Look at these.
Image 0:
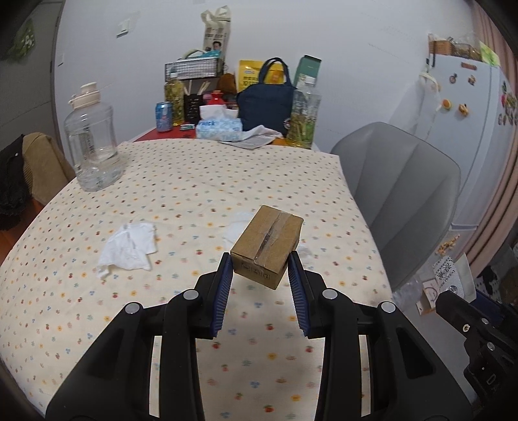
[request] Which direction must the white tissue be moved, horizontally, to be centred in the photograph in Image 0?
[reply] Right
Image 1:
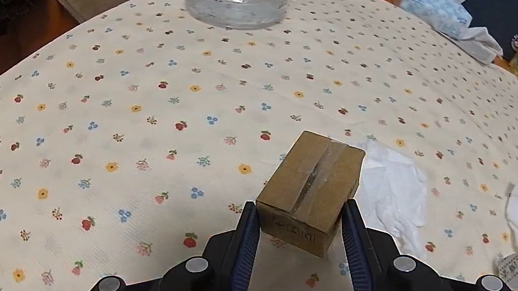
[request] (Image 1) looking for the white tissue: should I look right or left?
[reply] Right
